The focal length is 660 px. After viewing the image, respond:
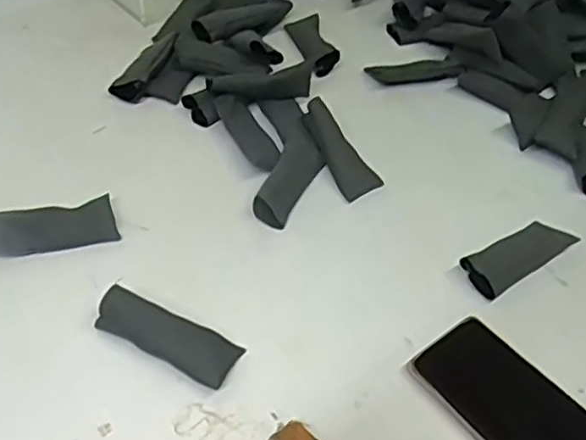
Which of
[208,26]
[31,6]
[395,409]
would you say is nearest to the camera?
[395,409]

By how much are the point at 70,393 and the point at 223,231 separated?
0.185 metres

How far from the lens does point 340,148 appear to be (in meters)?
0.633

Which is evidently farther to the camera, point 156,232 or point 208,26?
point 208,26

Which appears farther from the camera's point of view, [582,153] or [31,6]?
[31,6]

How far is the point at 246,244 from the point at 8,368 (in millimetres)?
206

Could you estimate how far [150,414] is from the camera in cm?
44.2

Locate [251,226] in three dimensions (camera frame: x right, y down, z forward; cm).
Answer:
(-3.6, 0.6, 57.0)

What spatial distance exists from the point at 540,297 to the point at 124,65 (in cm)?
47.6

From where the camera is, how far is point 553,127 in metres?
0.665

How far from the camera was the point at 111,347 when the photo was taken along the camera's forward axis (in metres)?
0.472

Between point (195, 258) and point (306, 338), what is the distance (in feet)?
0.377

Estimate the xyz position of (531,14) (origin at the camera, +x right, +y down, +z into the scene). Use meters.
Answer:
(0.255, -0.220, 0.723)

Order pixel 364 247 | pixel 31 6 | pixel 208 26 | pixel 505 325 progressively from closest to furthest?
1. pixel 505 325
2. pixel 364 247
3. pixel 208 26
4. pixel 31 6

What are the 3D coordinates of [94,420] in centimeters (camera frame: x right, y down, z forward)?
(-13.2, 13.4, 43.7)

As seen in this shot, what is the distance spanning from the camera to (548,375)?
0.480m

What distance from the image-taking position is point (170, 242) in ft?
1.807

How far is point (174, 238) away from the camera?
21.74 inches

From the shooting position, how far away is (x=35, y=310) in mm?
490

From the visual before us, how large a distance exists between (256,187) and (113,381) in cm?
21.7

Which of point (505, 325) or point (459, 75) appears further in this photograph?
point (459, 75)

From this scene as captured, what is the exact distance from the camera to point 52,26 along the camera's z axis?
2.547 ft

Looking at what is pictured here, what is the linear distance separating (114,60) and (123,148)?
0.153 metres
